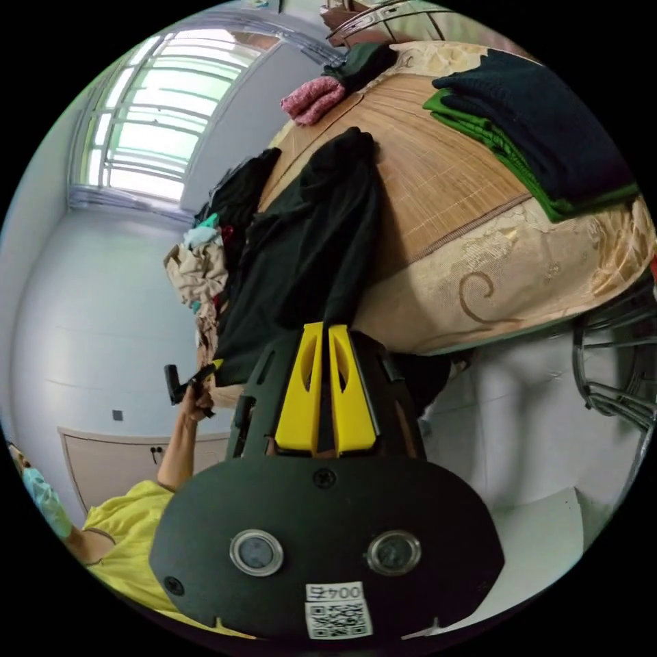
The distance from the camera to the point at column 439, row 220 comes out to 0.23 m.
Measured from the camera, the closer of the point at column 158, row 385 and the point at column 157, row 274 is the point at column 158, row 385.
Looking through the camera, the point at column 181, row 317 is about 2.06 m away.
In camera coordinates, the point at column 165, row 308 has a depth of 1.95 m.
